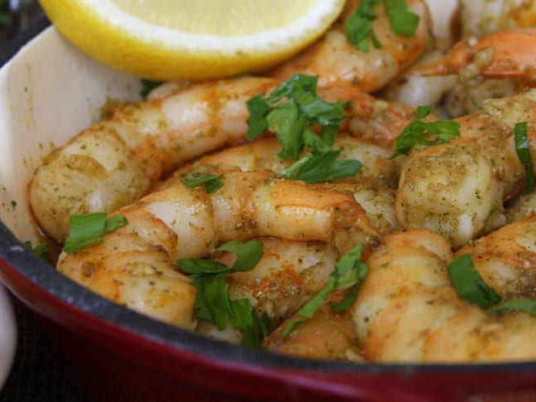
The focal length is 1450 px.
Give the depth of the cooked shrimp located at [171, 141] relative to the camera. 12.2 inches
The cooked shrimp located at [171, 141], length end to end? 3.2 inches
what is distance between the cooked shrimp located at [171, 141] and the chopped parsley located at [493, 300] 3.5 inches
